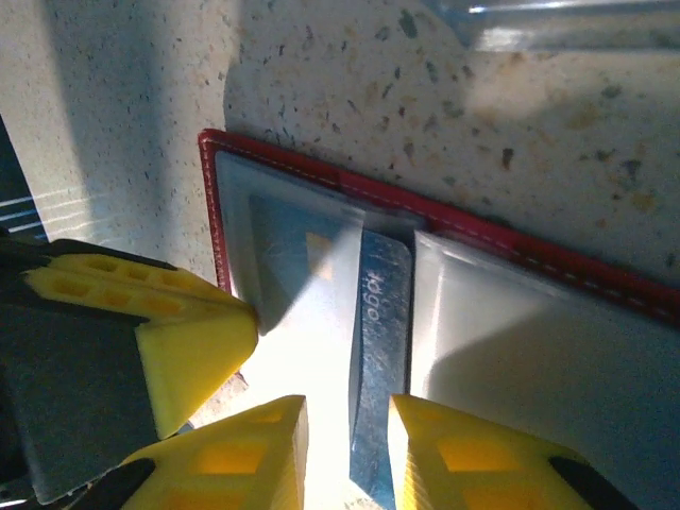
Which is at less depth: the dark blue credit card seen at column 379, row 351 or the surface at column 115, row 242? Format: JSON

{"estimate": "dark blue credit card seen at column 379, row 351"}

depth of the surface at column 544, row 292
I need it in metres. Format: JSON

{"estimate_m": 0.071}

Tell me the distance from the camera to the surface at column 182, row 51. I need it in metres. Format: JSON

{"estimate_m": 0.130}

Which one is closer to the lens, the surface at column 474, row 493 or the surface at column 491, row 307, in this image? Format: JSON

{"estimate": "surface at column 474, row 493"}

What is the depth value of the surface at column 203, row 88? I need it in metres. Format: JSON

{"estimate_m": 0.129}

How far do you reckon the surface at column 544, row 292 is from the surface at column 326, row 465? I need it in metres. Format: JSON

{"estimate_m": 0.122}

